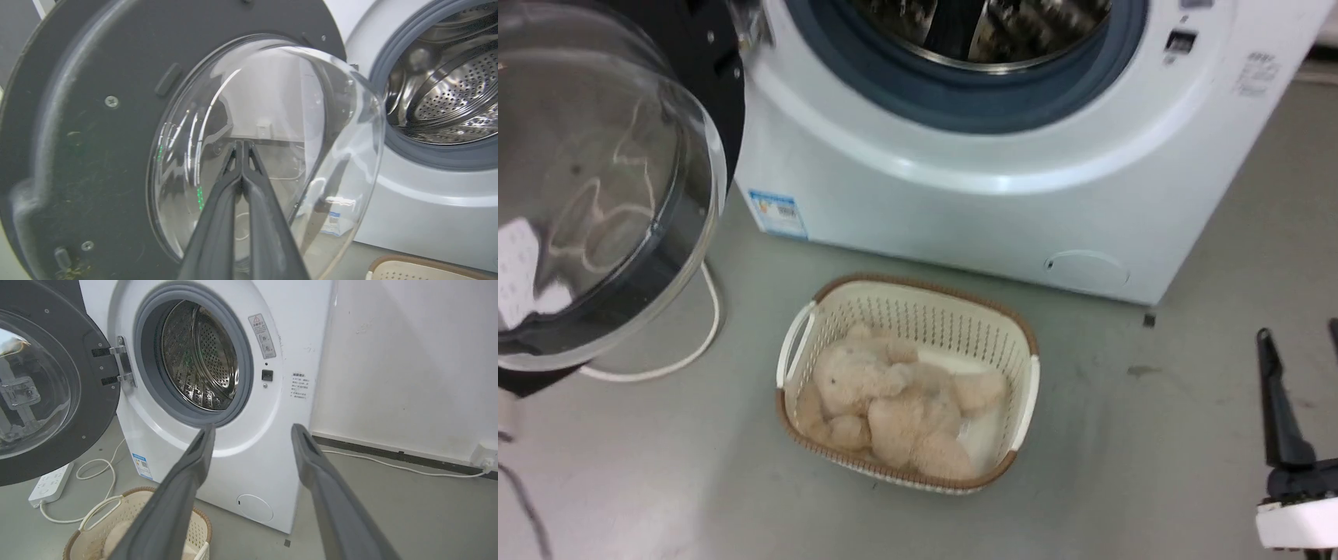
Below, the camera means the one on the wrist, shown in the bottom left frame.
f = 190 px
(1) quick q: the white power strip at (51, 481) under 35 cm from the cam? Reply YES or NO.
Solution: NO
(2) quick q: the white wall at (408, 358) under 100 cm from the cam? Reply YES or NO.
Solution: YES
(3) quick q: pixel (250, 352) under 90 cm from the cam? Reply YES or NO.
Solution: YES
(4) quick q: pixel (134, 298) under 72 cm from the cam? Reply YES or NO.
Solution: YES
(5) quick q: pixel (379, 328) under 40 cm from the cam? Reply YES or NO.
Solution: NO
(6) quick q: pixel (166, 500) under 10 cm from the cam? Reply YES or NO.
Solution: YES
